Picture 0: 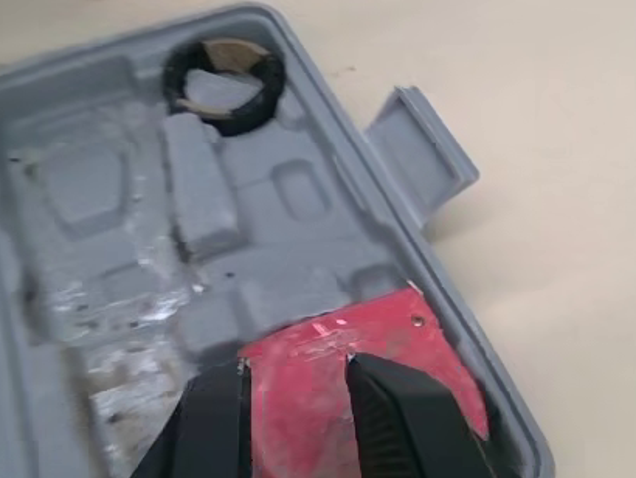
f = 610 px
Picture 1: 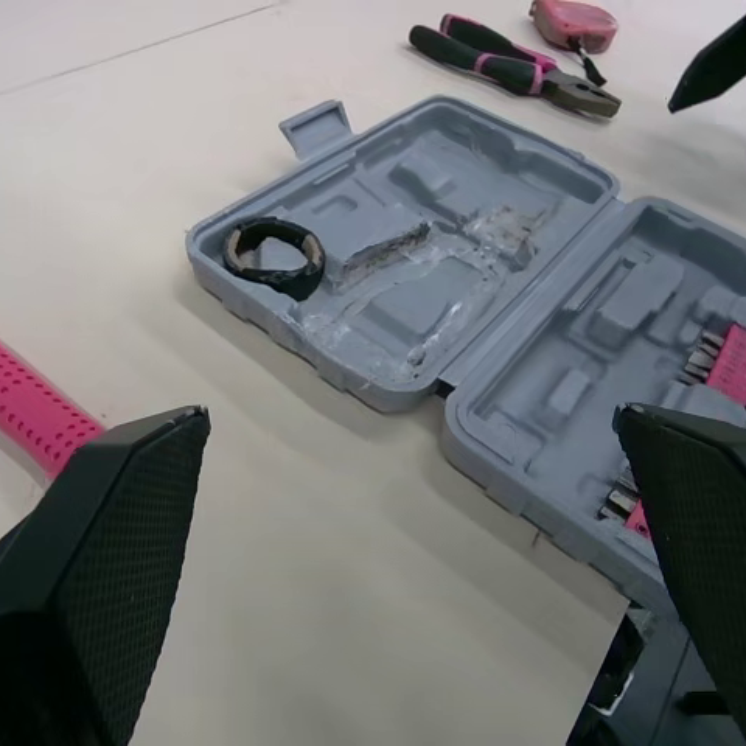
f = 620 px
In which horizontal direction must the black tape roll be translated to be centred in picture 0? right
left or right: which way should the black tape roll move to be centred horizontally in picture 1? right
